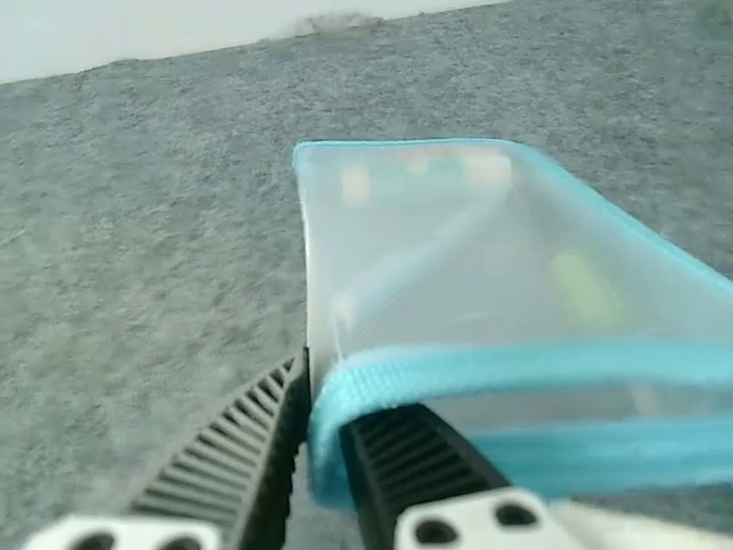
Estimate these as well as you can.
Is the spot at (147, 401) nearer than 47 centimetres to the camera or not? Yes
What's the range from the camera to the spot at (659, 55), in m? 0.29 metres or so.
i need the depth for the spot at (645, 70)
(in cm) I'd estimate 29 centimetres.
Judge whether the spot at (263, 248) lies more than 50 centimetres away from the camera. No
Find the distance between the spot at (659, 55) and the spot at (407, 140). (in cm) Roughly 16 centimetres in a straight line.
